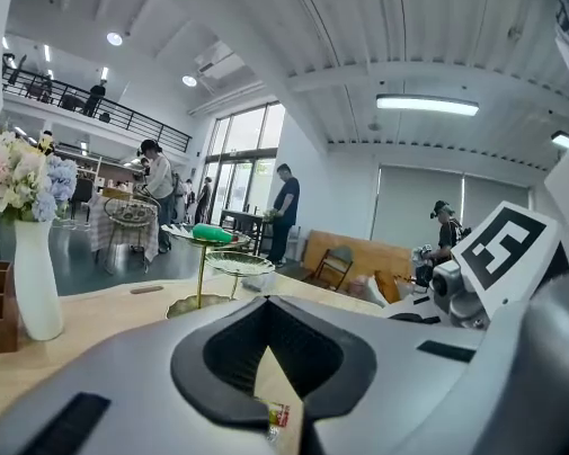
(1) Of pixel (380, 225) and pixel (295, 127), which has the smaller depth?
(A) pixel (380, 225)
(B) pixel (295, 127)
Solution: A
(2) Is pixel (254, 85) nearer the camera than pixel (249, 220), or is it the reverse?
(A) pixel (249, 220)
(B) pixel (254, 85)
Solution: A
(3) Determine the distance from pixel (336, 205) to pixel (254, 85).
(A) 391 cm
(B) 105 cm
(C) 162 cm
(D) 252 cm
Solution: A
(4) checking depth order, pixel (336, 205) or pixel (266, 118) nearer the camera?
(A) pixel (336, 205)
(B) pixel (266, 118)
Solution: A
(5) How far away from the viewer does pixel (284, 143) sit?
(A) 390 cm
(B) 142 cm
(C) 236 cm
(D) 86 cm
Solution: A
